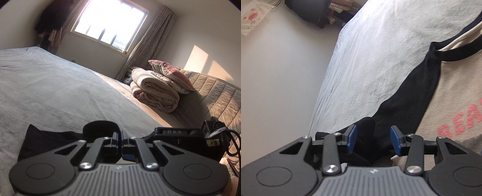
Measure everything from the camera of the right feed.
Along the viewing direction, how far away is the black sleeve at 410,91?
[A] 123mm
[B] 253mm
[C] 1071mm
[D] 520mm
B
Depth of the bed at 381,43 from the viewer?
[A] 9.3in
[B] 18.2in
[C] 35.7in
B
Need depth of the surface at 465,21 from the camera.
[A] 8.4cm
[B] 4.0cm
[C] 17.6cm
C
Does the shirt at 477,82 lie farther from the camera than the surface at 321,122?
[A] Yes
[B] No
B
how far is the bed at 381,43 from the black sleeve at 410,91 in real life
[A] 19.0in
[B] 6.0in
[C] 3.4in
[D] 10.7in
D
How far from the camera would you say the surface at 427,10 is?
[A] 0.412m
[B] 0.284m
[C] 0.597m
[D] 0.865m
B
